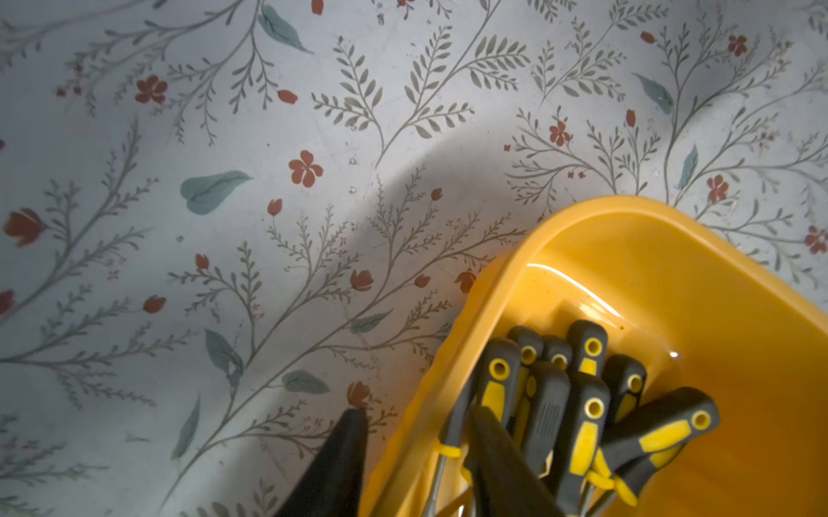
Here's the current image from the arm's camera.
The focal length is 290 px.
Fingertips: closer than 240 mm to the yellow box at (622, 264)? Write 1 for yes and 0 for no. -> 1
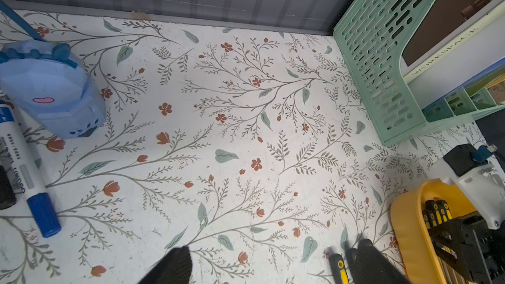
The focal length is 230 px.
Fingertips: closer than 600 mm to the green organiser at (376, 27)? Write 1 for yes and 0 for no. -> 1
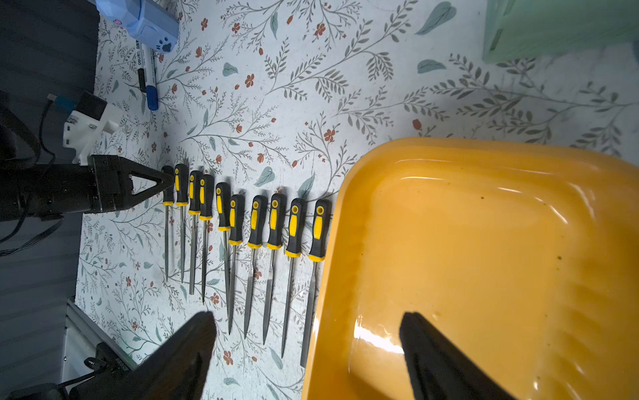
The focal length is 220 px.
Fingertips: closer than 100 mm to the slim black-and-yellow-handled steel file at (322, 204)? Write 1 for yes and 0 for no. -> 0
